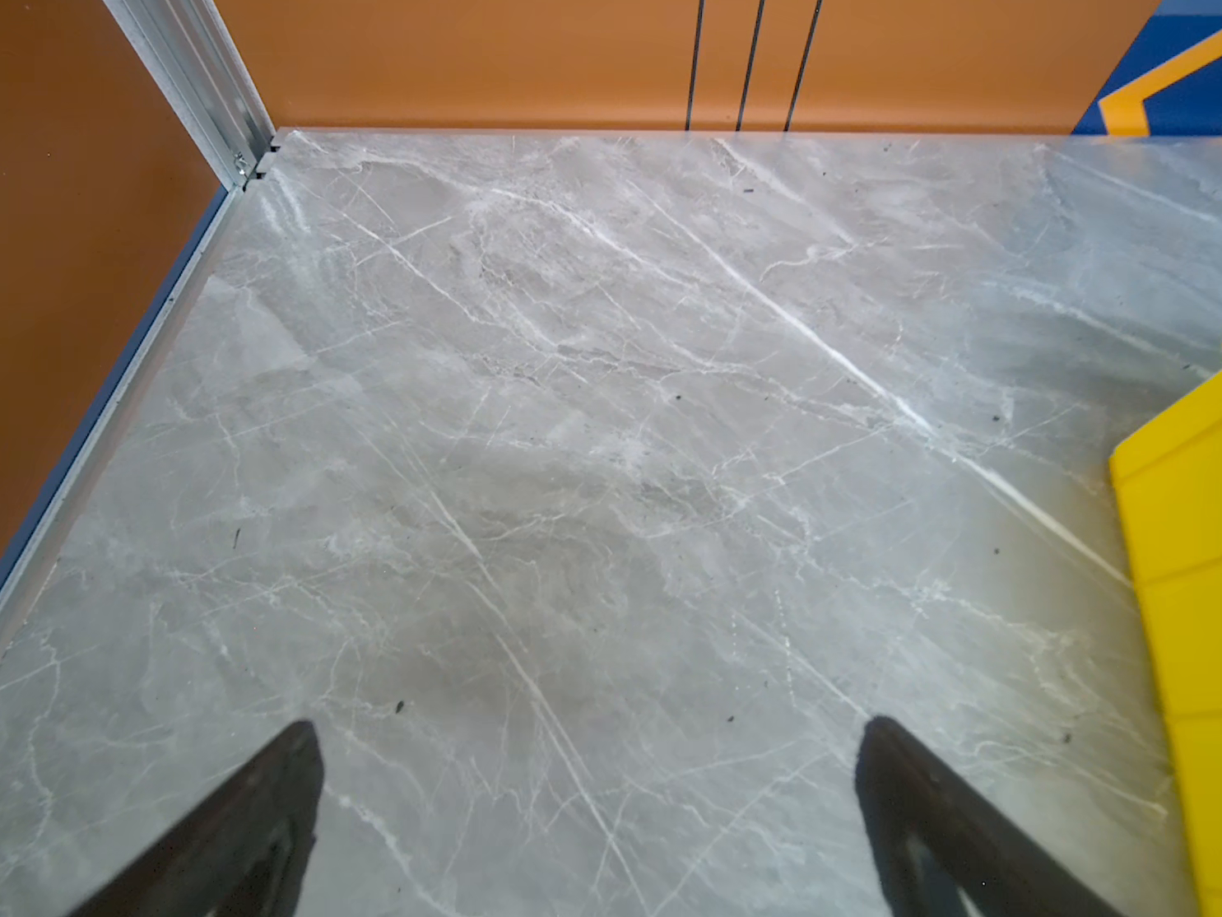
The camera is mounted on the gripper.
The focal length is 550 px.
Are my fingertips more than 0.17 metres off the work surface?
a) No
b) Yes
a
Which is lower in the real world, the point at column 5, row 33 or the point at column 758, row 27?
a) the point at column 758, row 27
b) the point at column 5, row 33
a
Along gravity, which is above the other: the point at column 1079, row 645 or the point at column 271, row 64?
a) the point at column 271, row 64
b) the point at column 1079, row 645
a
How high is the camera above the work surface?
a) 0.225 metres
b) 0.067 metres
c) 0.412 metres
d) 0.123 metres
a
